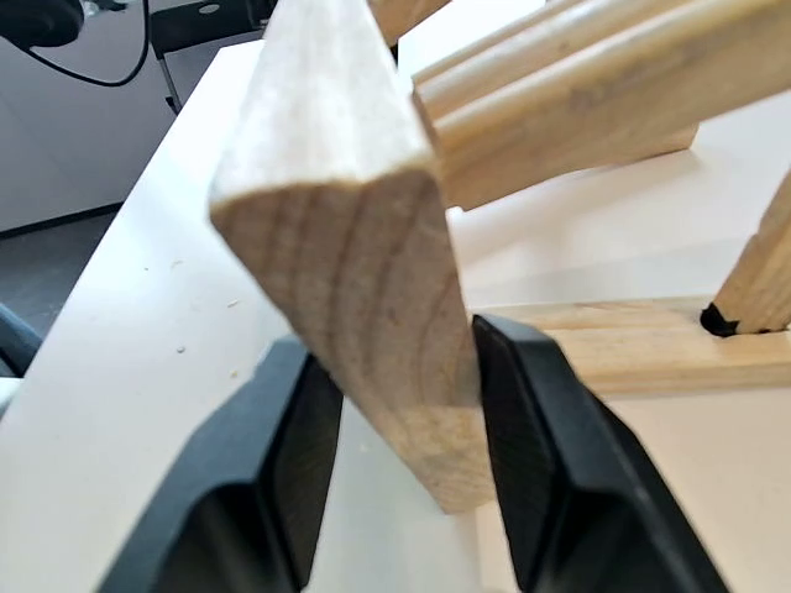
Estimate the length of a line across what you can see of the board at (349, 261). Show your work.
Physical size ≈ 3.0 cm
Edges: (256, 281), (450, 240)
Size in the image = sqrt((450 - 256)^2 + (281 - 240)^2) = 198 px
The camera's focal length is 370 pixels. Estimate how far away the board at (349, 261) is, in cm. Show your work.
Distance = focal length * physical size / size in the image = 370 * 3.0 / 198 = 5.6 cm
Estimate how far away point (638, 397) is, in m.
0.162
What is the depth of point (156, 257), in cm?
28.1
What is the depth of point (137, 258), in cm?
28.3
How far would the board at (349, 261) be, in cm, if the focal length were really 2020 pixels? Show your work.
Distance = focal length * physical size / size in the image = 2020 * 3.0 / 198 = 30.6 cm
